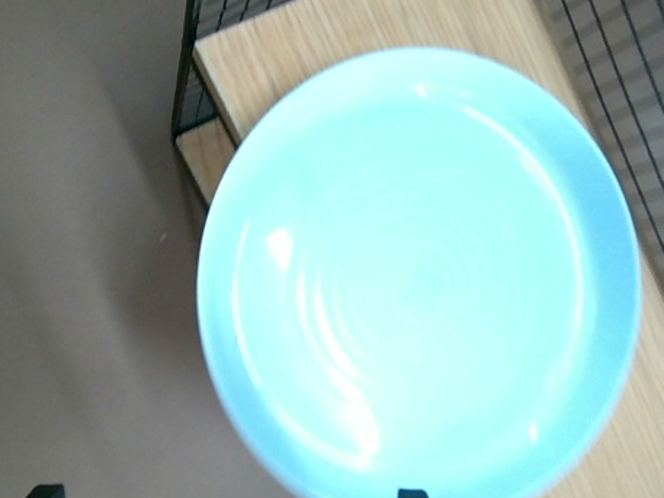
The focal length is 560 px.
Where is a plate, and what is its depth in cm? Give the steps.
Position in the image: (416, 283)
Endpoints: (198, 298), (641, 281)
Span in the image = sqrt((641 - 198)^2 + (298 - 281)^2) = 443 px
Real span ≈ 17.2 cm
Distance from the camera = focal length * real span / span in the image = 560 * 17.2 / 443 = 21.7 cm
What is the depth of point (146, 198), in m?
0.369
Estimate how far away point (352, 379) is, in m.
0.216
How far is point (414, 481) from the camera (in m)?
0.217
